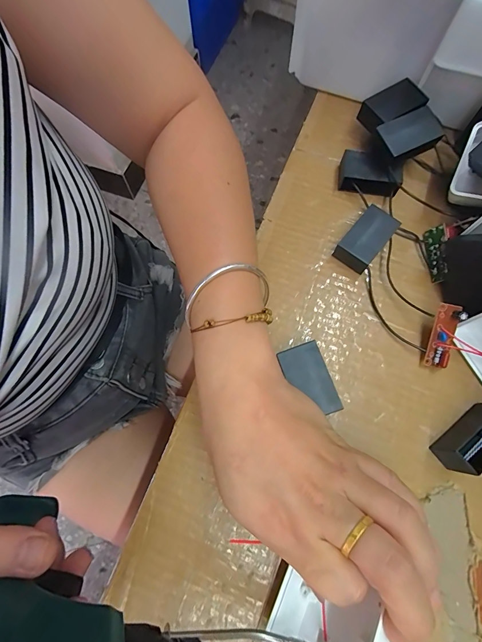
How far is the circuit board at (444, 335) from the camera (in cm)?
22.1
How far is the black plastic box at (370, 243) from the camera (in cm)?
25.2
